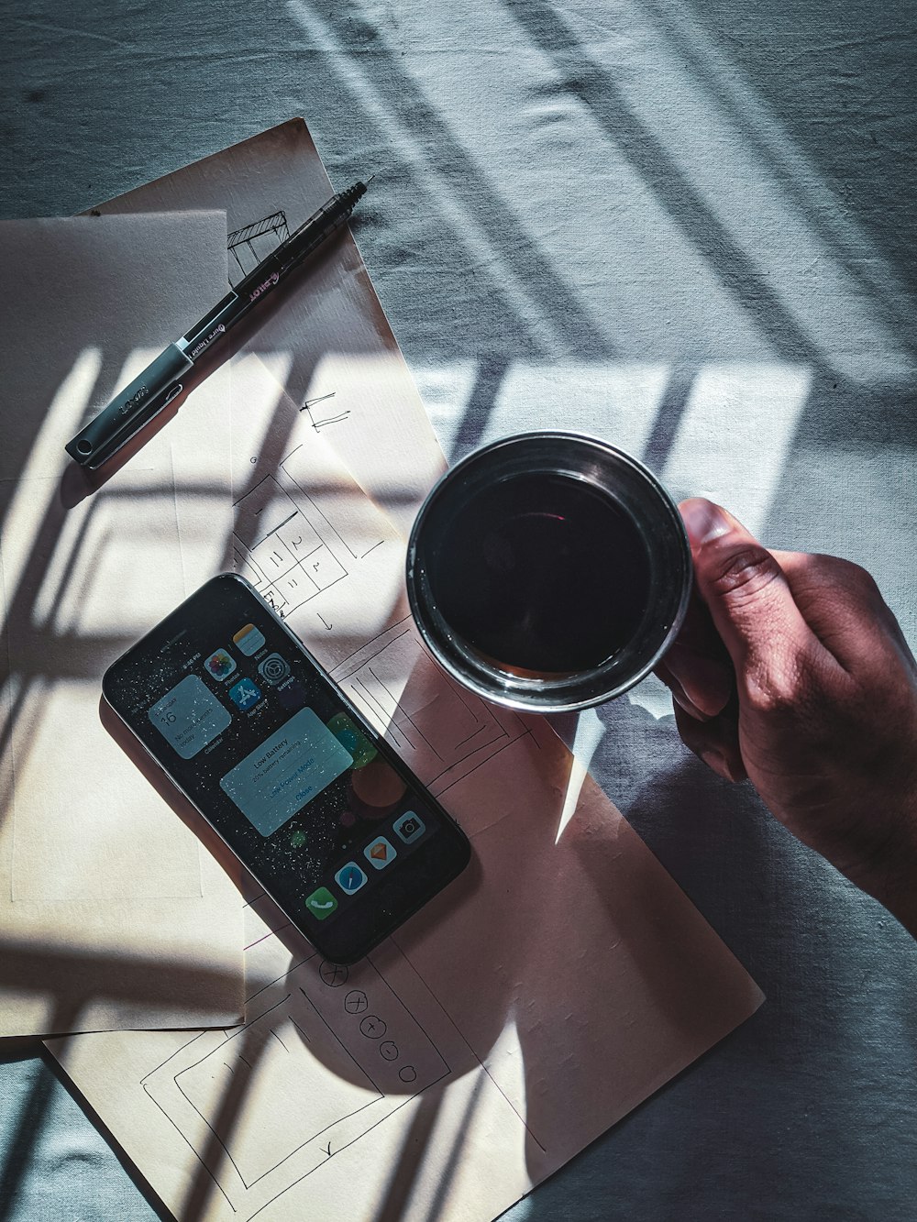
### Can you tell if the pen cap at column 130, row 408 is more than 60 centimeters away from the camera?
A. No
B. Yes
A. No

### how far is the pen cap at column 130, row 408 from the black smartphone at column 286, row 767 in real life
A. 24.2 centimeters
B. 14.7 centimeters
B. 14.7 centimeters

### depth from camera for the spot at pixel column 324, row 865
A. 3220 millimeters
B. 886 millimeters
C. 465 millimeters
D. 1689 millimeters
C. 465 millimeters

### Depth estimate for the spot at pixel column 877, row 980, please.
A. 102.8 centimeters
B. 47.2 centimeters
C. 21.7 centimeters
B. 47.2 centimeters

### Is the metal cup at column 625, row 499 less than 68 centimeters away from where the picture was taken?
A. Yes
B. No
A. Yes

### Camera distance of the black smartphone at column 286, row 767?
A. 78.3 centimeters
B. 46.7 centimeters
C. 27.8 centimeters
B. 46.7 centimeters

